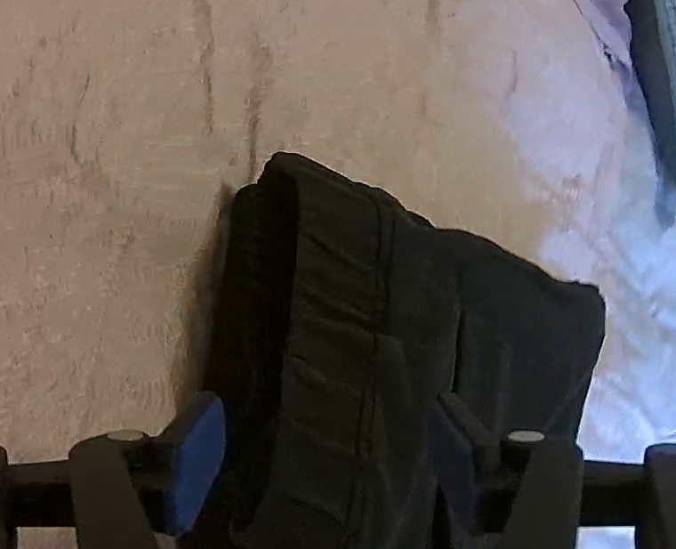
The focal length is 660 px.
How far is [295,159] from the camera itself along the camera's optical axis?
0.287m

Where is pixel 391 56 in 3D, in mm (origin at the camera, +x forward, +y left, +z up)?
(432, -36, 146)

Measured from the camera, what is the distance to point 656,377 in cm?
66.4

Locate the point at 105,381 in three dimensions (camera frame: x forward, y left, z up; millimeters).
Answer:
(239, 87, -40)

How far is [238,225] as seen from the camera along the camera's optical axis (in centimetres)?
28.5

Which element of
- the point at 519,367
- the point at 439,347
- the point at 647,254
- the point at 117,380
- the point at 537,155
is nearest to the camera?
the point at 117,380

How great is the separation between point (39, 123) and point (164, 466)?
0.178m

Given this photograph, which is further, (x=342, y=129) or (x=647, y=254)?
(x=647, y=254)

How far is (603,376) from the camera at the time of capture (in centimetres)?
58.1

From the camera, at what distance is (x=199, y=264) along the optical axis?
27.9 cm

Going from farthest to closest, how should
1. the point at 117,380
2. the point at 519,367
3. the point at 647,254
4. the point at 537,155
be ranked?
1. the point at 647,254
2. the point at 537,155
3. the point at 519,367
4. the point at 117,380

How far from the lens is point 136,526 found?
76mm

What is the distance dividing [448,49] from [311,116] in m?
0.181

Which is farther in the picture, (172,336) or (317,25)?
(317,25)

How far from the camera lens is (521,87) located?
55.7 centimetres

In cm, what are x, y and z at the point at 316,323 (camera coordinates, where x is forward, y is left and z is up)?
(25.3, 0.8, -1.8)

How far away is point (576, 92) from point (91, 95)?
534 millimetres

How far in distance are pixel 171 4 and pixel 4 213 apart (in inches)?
5.25

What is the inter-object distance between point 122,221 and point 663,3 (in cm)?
69.4

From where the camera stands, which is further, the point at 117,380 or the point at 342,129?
the point at 342,129

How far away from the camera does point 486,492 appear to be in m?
0.095

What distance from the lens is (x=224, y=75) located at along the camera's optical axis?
0.306 meters
